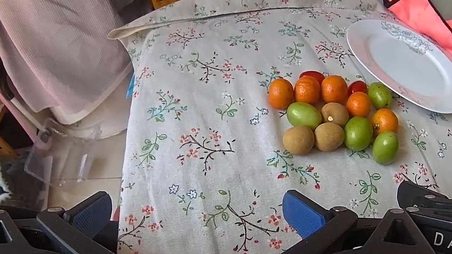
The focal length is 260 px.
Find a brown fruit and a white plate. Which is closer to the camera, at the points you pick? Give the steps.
Brown fruit: pixel (298, 139), depth ≈ 22.5 cm
White plate: pixel (406, 61), depth ≈ 27.9 cm
Compare the depths: 22.5 < 27.9
Closer: brown fruit
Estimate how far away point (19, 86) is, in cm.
55.0
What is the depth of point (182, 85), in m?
0.323
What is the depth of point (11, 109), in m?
0.587
